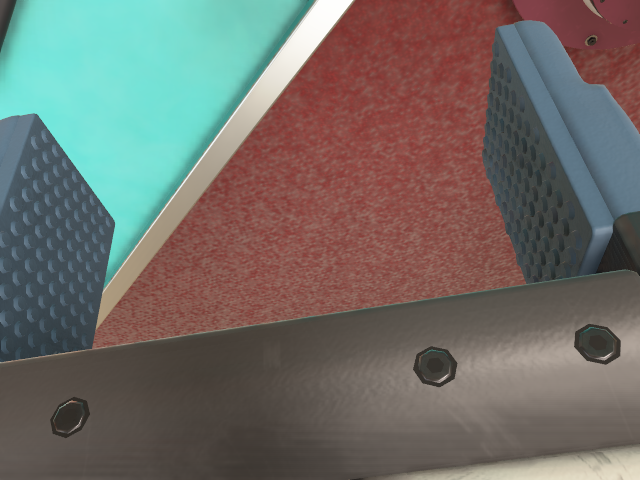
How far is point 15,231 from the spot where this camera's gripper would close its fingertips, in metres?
0.057

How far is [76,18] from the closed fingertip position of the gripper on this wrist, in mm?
329

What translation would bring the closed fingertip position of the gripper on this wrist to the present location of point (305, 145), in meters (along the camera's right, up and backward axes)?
(-0.028, 0.224, -1.338)

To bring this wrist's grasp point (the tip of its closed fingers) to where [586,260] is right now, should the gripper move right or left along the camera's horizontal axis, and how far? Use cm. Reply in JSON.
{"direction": "right", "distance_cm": 5.0}

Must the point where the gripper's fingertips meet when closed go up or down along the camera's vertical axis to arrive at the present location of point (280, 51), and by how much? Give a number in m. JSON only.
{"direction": "up", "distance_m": 0.113}

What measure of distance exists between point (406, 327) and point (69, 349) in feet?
0.259

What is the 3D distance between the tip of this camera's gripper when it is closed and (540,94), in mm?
58

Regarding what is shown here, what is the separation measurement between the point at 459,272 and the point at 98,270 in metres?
1.959

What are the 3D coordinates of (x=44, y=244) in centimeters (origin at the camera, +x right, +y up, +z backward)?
(-5.5, -0.1, -11.3)

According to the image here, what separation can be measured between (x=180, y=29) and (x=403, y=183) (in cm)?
126.0

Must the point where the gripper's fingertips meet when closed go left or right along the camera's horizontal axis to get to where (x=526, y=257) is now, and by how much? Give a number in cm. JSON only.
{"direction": "right", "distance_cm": 5.1}

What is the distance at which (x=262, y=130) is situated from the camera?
141.6 centimetres

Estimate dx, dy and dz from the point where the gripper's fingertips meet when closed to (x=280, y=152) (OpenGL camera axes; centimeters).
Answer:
(-9.5, 20.7, -135.1)

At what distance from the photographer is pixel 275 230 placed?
5.705ft

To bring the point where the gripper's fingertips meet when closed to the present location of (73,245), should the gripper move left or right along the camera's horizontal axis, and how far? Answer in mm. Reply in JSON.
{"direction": "left", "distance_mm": 44}

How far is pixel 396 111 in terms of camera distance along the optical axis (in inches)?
55.13

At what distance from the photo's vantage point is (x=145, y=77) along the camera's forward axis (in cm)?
42.8

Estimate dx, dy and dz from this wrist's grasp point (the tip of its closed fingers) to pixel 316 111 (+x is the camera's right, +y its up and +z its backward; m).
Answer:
(0.001, 0.293, -1.252)

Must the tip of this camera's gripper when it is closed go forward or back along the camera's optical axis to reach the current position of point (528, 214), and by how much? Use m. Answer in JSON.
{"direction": "back", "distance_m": 0.023}

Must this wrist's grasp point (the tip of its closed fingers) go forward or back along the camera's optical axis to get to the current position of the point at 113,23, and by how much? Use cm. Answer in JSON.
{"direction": "forward", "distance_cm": 26.3}
